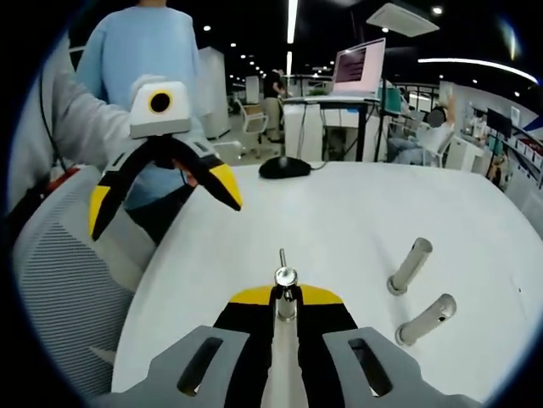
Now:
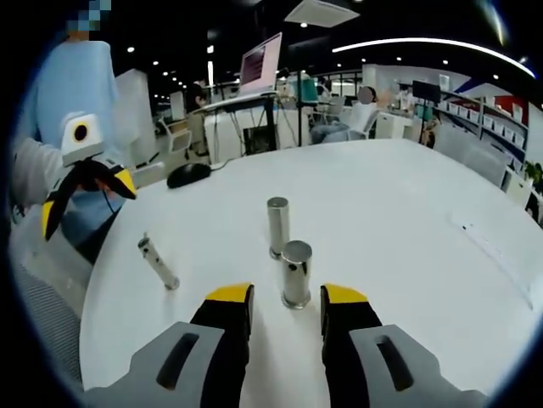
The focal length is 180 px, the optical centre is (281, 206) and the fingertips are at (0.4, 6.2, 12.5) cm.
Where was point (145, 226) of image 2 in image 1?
[232, 217]
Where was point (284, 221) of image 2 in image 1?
[420, 264]
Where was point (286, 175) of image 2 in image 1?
[384, 193]
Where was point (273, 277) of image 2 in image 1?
[387, 310]
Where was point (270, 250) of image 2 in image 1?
[388, 282]
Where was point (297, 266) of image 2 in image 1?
[445, 319]
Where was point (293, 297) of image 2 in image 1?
[411, 337]
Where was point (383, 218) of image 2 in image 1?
[470, 267]
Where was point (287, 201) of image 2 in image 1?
[429, 244]
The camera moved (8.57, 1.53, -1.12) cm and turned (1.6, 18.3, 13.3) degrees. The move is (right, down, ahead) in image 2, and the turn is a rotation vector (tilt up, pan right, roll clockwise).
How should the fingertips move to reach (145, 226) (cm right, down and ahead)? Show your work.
Match in image 1: (232, 217)
Lens distortion: too large to triangulate
Depth by eye ≈ 24.0 cm
Right of the camera ≈ -23.1 cm
Down from the camera ≈ 3.4 cm
Offset = (right, down, depth) − fingertips = (-23.1, 3.4, 24.0) − (0.4, 6.2, 12.5) = (-23.5, -2.8, 11.5) cm
Between the fingers? no
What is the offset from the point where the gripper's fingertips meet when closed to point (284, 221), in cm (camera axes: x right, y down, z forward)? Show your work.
Match in image 1: (420, 264)
Lens distortion: too large to triangulate
Depth by eye ≈ 16.2 cm
Right of the camera = (x − centre x) × depth / focal length = (284 − 281) × 16.2 / 180 = 0.3 cm
Down from the camera = (y − centre y) × depth / focal length = (221 − 206) × 16.2 / 180 = 1.4 cm
Offset = (right, down, depth) − fingertips = (0.3, 1.4, 16.2) − (0.4, 6.2, 12.5) = (-0.1, -4.8, 3.7) cm
Between the fingers? no
